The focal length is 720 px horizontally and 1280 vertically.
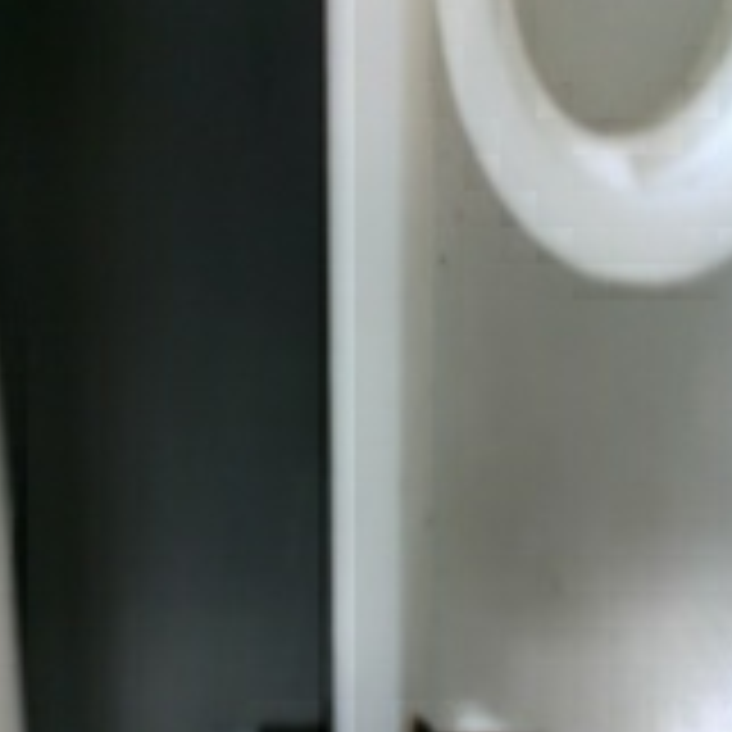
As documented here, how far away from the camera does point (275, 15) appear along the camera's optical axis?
10.3 centimetres

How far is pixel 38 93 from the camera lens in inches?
4.44

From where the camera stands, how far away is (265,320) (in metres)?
0.108

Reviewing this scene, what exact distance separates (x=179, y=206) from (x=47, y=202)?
2.4 cm

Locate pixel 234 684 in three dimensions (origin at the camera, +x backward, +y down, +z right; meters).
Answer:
(-0.117, 0.030, -0.022)

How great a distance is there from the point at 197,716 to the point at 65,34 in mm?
66

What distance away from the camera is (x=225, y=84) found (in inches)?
4.15

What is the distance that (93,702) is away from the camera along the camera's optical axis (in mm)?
125

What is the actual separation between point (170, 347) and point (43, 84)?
0.031m

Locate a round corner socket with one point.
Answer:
[656, 61]

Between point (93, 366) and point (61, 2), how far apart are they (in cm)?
3.2

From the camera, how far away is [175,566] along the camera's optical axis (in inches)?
4.62

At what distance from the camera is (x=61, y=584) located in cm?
12.3

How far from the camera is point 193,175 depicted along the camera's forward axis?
0.108 m

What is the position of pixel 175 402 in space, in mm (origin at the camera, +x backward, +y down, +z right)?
(-114, 3, -31)
